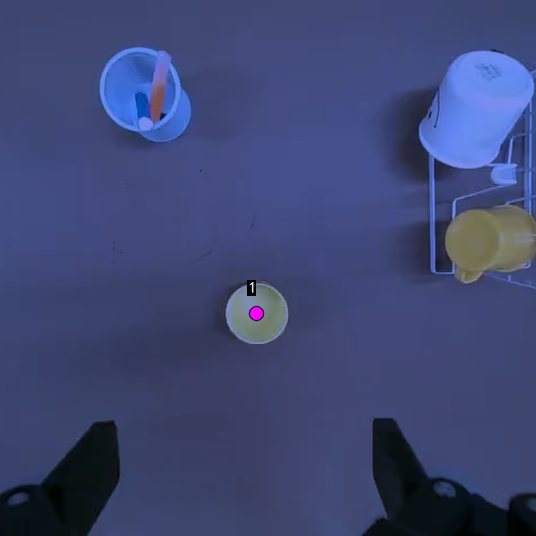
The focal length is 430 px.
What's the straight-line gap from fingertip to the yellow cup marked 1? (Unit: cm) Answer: 43.7 centimeters.
